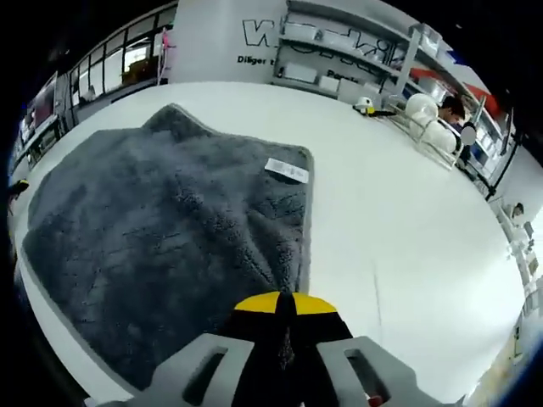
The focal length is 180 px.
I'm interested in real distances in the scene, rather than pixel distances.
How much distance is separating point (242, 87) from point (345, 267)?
0.86 metres

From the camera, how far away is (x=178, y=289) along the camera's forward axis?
4.05 inches

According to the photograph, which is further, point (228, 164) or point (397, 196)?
point (397, 196)

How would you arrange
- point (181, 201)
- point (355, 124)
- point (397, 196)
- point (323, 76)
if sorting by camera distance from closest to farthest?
point (181, 201) < point (397, 196) < point (355, 124) < point (323, 76)

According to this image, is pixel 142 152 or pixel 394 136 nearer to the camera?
pixel 142 152

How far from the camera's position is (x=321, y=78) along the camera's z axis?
1.77 metres

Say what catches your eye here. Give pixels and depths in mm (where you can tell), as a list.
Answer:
- grey towel (161,229): 130 mm
- white care label (286,170): 207 mm
- person (454,110)

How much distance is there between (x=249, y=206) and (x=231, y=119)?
0.853 ft

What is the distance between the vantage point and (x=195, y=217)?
13.9cm

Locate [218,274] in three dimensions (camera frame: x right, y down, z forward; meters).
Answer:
(-0.045, 0.046, 0.118)

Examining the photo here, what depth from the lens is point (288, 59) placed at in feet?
6.12

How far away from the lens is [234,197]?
16.4 cm

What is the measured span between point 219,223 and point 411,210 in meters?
0.27

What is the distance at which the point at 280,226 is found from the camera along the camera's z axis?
0.495ft

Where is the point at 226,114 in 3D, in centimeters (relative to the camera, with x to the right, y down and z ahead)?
(-12.3, -21.6, 34.8)

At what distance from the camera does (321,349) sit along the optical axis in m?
0.06

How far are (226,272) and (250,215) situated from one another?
0.173ft

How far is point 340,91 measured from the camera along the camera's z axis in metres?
1.15
